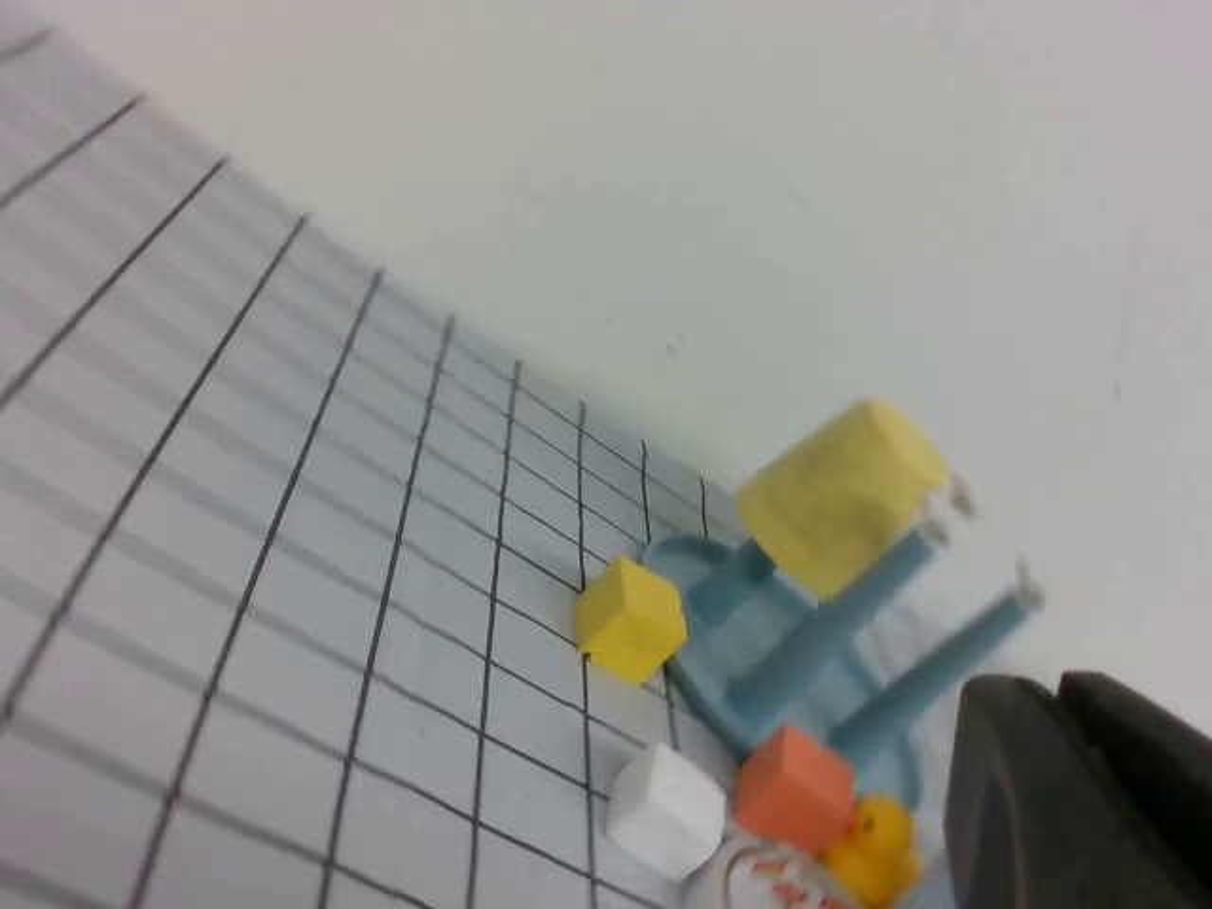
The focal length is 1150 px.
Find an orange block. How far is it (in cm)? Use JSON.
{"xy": [792, 796], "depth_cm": 46.8}
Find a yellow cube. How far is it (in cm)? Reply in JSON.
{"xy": [629, 614], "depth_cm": 48.1}
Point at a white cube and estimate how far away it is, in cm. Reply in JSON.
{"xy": [667, 813], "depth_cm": 41.0}
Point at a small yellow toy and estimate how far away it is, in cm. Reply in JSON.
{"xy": [873, 862], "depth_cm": 47.8}
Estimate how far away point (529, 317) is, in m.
0.665
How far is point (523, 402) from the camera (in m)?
0.646
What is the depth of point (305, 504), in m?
0.438
